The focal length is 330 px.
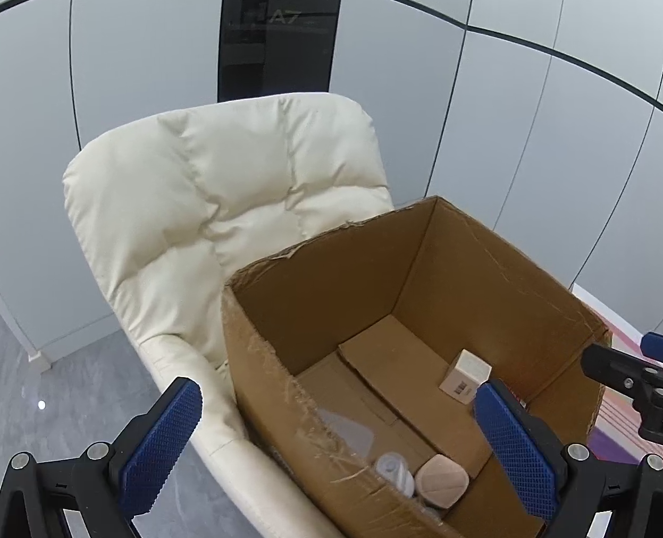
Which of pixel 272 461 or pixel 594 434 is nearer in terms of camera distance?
pixel 272 461

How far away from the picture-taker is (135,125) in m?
0.321

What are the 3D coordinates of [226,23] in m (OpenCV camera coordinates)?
(-0.264, -0.623, 0.618)

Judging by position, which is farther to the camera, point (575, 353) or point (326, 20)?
point (326, 20)

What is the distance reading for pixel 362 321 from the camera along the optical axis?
1.498ft

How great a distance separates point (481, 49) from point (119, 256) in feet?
5.111

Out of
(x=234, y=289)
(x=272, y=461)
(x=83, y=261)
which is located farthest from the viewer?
(x=83, y=261)

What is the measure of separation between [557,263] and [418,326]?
114.7cm

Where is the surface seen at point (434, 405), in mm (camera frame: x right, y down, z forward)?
(139, 184, 398)

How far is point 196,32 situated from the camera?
0.585 meters

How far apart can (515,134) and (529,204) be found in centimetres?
31.7

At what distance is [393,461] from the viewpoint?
30.7cm

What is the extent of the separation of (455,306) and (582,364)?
0.293 m

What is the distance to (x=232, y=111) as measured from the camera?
41.4cm

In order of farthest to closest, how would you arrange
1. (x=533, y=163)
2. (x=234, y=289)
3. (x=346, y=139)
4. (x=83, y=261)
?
(x=533, y=163) > (x=83, y=261) > (x=346, y=139) > (x=234, y=289)

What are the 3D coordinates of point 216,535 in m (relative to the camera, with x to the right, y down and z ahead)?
(-0.272, 0.612, 0.531)

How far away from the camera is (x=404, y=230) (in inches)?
14.89

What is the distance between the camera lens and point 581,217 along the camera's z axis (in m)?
1.056

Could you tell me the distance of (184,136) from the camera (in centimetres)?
37.1

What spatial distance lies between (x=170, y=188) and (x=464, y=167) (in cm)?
143.8

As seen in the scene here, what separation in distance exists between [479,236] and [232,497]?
1.234 feet

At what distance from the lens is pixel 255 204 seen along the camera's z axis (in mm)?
478

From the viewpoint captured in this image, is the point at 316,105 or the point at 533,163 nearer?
the point at 316,105
